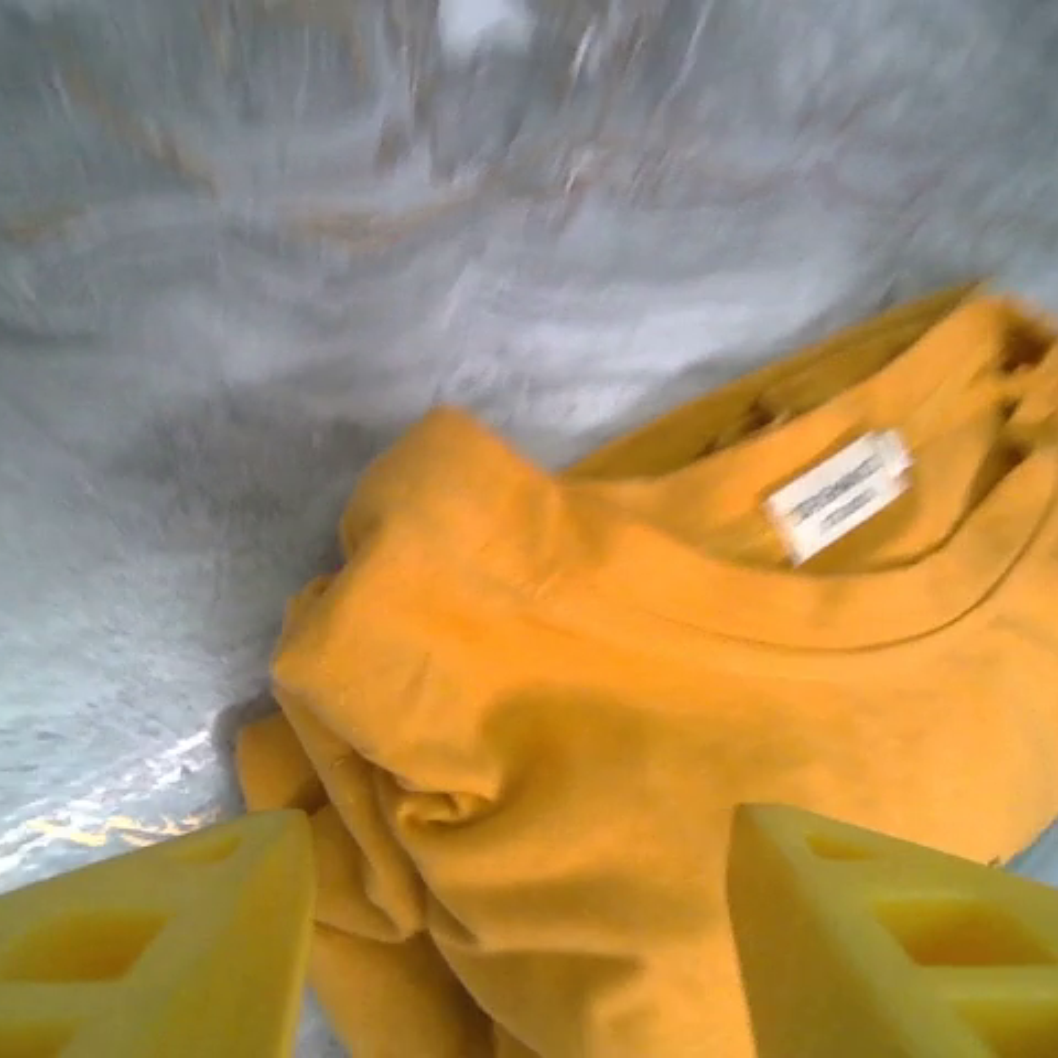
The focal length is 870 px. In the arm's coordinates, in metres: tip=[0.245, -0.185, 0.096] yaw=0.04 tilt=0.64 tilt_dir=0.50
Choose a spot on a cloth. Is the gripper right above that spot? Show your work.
Cloth: at (541, 684)
Spot straight below the gripper: (352, 720)
Gap right in the image ~ 0.039 m
Gap up in the image ~ -0.005 m, ignoring height (the point only appears above the landing spot because of the viewpoint)
Image right, in the arm's axes = (cos(yaw), sin(yaw)) = (cos(0.04), sin(0.04)) = (0.999, 0.040)
Image up, in the arm's axes = (-sin(yaw), cos(yaw)) = (-0.040, 0.999)
Move = gap right * image right + gap up * image up = 0.039 * (0.999, 0.040) + (-0.005) * (-0.040, 0.999) = (0.039, -0.003) m
Goal = tip + move = (0.245, -0.185) + (0.039, -0.003) = (0.284, -0.188) m
Distance to move = sqrt(0.039**2 + (-0.003)**2) = 0.039 m
Lined up (within 0.02 m)? 0.039 >= 0.02, so no
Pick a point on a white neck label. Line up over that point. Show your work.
White neck label: at (854, 483)
Spot straight below the gripper: (352, 720)
Gap right in the image ~ 0.133 m
Gap up in the image ~ 0.025 m
Image right, in the arm's axes = (cos(yaw), sin(yaw)) = (cos(0.04), sin(0.04)) = (0.999, 0.040)
Image up, in the arm's axes = (-sin(yaw), cos(yaw)) = (-0.040, 0.999)
Move = gap right * image right + gap up * image up = 0.133 * (0.999, 0.040) + 0.025 * (-0.040, 0.999) = (0.132, 0.030) m
Goal = tip + move = (0.245, -0.185) + (0.132, 0.030) = (0.377, -0.155) m
Distance to move = sqrt(0.132**2 + 0.030**2) = 0.135 m
Lined up to begin with (within 0.02 m)? 0.135 >= 0.02, so no
